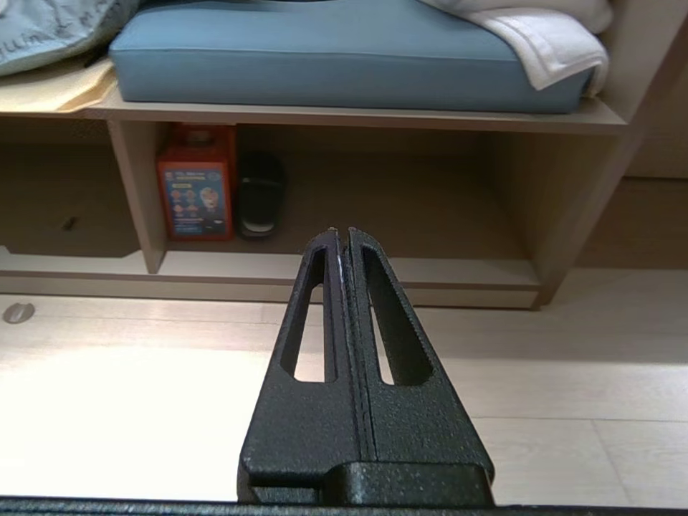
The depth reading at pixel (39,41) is 69.0 centimeters.
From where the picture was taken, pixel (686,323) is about 104.3 centimeters away.
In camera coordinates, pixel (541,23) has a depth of 71.5 centimeters.
